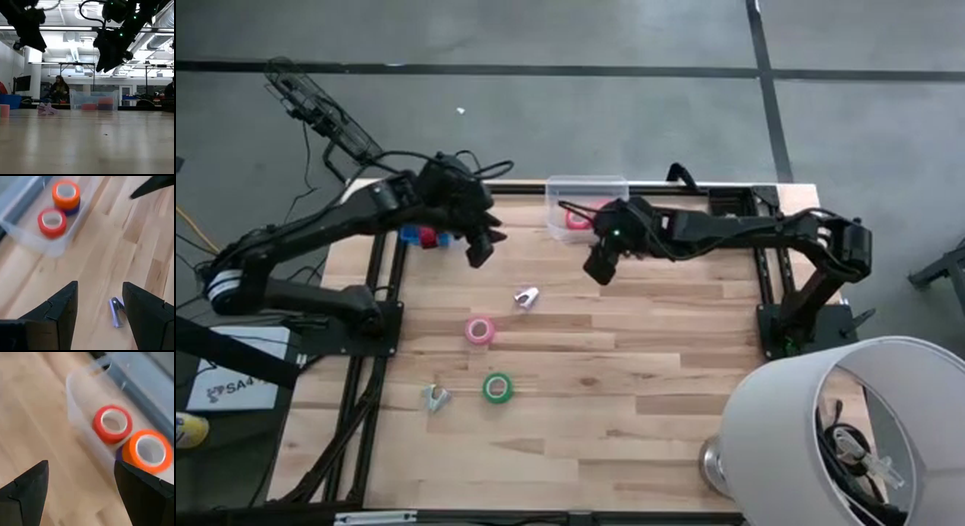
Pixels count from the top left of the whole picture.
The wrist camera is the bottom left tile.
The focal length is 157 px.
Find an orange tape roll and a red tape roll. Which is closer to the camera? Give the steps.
Orange tape roll: pixel (148, 451), depth: about 21.9 cm
Red tape roll: pixel (112, 423), depth: about 26.6 cm
Comparison: 21.9 < 26.6
Closer: orange tape roll
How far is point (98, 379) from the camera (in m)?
0.32
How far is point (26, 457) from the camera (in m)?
0.25
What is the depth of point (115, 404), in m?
0.30
